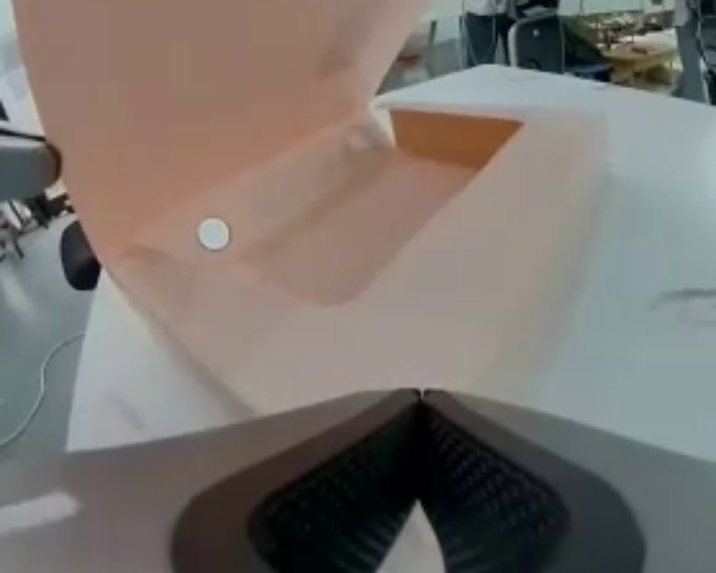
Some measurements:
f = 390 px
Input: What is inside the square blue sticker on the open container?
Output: The sticker-like spot on the container is round and white, not square and blue.
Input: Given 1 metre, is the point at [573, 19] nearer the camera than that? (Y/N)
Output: N.
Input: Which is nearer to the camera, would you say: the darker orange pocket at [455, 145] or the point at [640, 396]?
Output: point at [640, 396]
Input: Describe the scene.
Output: An open, peach-coloured box-like container with its lid raised sits on a white table, with dark textured gripper fingers in the foreground. Behind it is a cluttered room with a dark chair and part of a person, and a cable lies on the grey floor at the left.
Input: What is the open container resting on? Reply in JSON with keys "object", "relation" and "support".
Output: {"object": "open container", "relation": "on", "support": "white table"}
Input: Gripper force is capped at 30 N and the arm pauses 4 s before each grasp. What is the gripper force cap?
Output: 30 N
